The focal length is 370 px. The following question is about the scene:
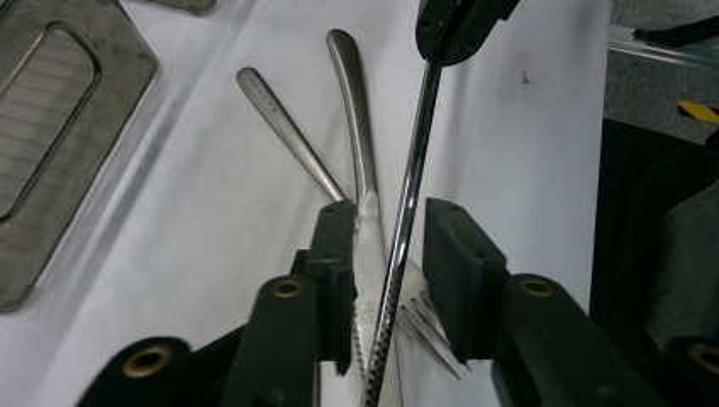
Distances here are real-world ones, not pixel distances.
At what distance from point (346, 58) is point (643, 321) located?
23.8cm

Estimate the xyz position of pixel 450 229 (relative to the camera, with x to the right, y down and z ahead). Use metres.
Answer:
(0.022, 0.006, 0.090)

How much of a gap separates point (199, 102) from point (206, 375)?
0.179m

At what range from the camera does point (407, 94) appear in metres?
0.210

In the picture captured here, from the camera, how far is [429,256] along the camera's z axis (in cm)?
11.0

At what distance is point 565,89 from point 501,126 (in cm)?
4.9

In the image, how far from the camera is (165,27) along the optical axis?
22.4 centimetres

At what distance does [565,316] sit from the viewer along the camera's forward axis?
63 mm

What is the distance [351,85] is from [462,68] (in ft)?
0.220

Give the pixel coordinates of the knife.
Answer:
(416,153)

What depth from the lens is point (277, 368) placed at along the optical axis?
5.2 centimetres

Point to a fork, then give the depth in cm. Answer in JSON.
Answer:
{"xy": [289, 128], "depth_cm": 19.8}

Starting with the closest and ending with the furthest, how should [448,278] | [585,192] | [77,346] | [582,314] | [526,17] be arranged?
[582,314]
[448,278]
[77,346]
[585,192]
[526,17]

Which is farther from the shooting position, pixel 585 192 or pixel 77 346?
pixel 585 192

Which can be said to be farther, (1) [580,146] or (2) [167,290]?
(1) [580,146]

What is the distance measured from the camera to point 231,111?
204mm

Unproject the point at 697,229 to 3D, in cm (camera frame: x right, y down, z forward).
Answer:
(20.1, 1.5, 21.7)

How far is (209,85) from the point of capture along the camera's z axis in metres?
0.210

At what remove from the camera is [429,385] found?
6.20 inches
